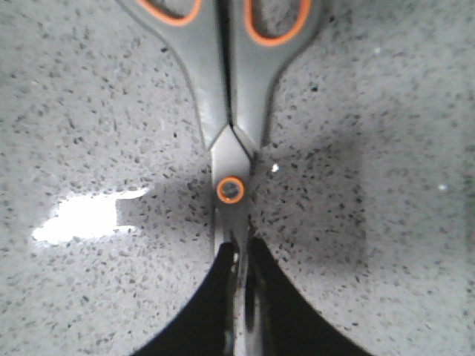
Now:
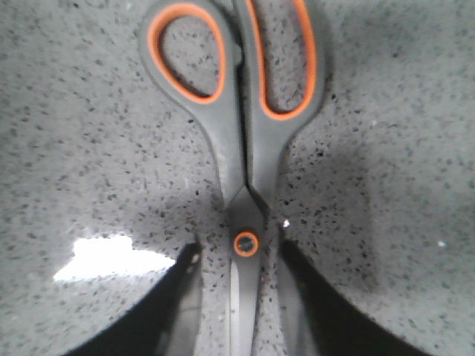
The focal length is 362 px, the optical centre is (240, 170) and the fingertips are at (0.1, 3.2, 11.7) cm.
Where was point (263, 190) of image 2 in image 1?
[249, 131]
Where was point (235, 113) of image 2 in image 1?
[215, 38]
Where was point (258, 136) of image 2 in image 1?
[243, 66]
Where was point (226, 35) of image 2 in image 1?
out of view
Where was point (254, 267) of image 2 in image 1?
[238, 214]
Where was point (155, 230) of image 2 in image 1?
[129, 176]
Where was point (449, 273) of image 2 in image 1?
[449, 217]
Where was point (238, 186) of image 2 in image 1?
[221, 125]
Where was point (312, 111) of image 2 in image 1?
[307, 36]
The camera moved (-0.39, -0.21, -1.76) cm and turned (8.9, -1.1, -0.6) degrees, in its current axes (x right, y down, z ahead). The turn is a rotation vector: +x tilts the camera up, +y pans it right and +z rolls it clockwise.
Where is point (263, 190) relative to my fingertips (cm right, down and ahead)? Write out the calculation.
Same point in image 1: (249, 131)
Lens distortion: small
Without the rotation = (249, 131) rotated by (-8.9, 1.1, 0.6) degrees = (256, 188)
Shift in x = 256 − 263 = -7 px, too small to triangulate
Depth ≈ 15.6 cm
Right of the camera = (x − centre x) × depth / focal length = (263 − 240) × 15.6 / 362 = 1.0 cm
Down from the camera = (y − centre y) × depth / focal length = (190 − 170) × 15.6 / 362 = 0.9 cm
Offset = (right, down, depth) − fingertips = (1.0, 0.9, 15.6) − (0.1, 3.2, 11.7) = (0.9, -2.3, 3.9) cm
Between the fingers? no
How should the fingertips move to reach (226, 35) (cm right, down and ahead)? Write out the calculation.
Same point in image 1: out of view, so can't triangulate
Depth ≈ 15.7 cm
Right of the camera = (x − centre x) × depth / focal length = (226 − 240) × 15.7 / 362 = -0.6 cm
Down from the camera = (y − centre y) × depth / focal length = (35 − 170) × 15.7 / 362 = -5.9 cm
Offset = (right, down, depth) − fingertips = (-0.6, -5.9, 15.7) − (0.1, 3.2, 11.7) = (-0.7, -9.1, 4.0) cm
Between the fingers? no
